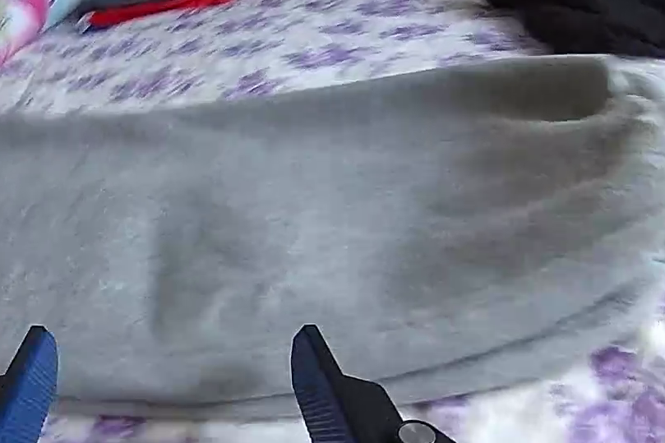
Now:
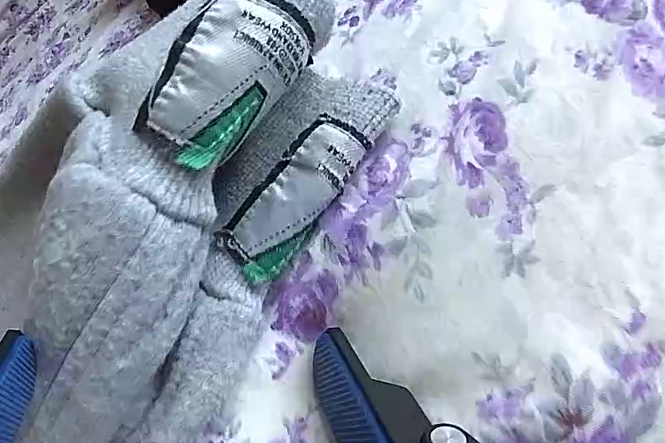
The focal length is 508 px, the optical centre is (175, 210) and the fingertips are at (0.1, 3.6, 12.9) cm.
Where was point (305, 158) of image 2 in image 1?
out of view
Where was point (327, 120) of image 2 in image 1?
out of view
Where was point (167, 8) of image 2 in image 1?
[563, 50]
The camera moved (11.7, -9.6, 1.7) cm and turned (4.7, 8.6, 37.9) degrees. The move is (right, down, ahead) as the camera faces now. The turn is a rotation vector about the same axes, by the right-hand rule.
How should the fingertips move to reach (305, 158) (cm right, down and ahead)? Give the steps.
In image 1: out of view, so can't triangulate
Depth ≈ 11.8 cm
Right of the camera = (x − centre x) × depth / focal length = (305 − 175) × 11.8 / 508 = 3.0 cm
Down from the camera = (y − centre y) × depth / focal length = (158 − 210) × 11.8 / 508 = -1.2 cm
Offset = (right, down, depth) − fingertips = (3.0, -1.2, 11.8) − (0.1, 3.6, 12.9) = (2.9, -4.8, -1.1) cm
If I closed now, would that point be between the fingertips? no
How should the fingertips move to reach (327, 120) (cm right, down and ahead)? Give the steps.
In image 1: out of view, so can't triangulate
Depth ≈ 12.0 cm
Right of the camera ≈ 3.8 cm
Down from the camera ≈ -2.2 cm
Offset = (right, down, depth) − fingertips = (3.8, -2.2, 12.0) − (0.1, 3.6, 12.9) = (3.7, -5.8, -0.9) cm
If I closed now, would that point be between the fingertips? no
